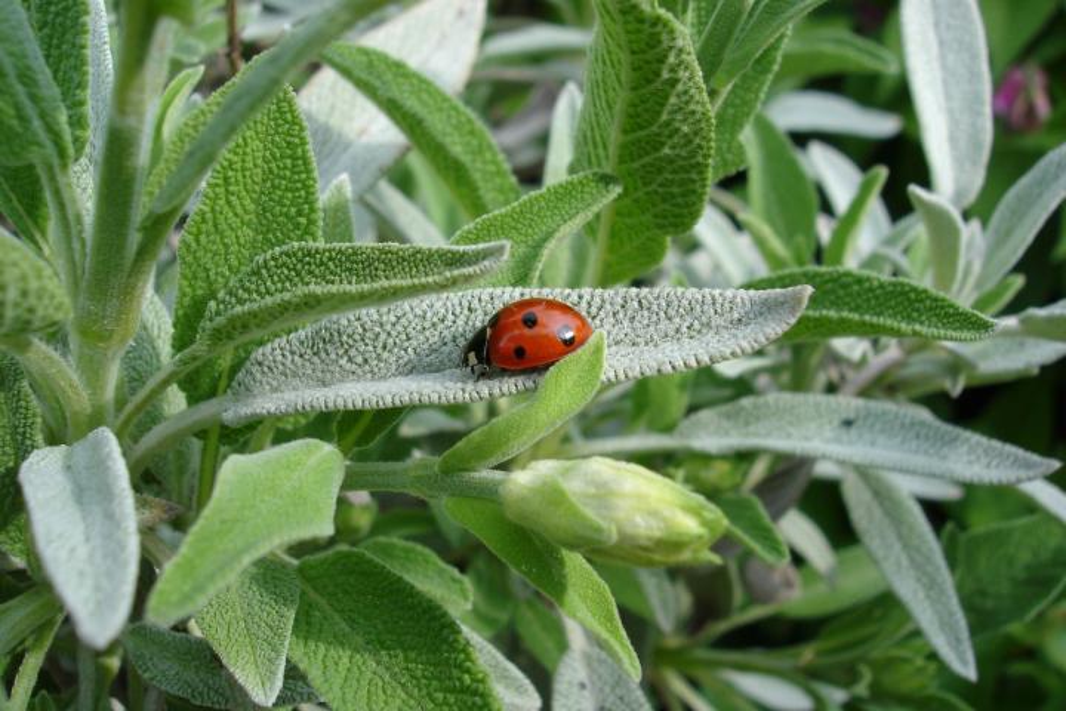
1. Bigger object, the pale green leaf underside at pixel column 452, row 319 or the flower bud at pixel column 613, row 510? answer pls
pale green leaf underside
2. What's the z-distance of the flower bud at pixel column 613, row 510 from the camera, in mm? Just the number.
107
3. What would you say the width of the flower bud at pixel column 613, row 510 is, in mm? Just the number.
6
4. gripper aperture needed for the pale green leaf underside at pixel column 452, row 319, in mm? Just the number.
6
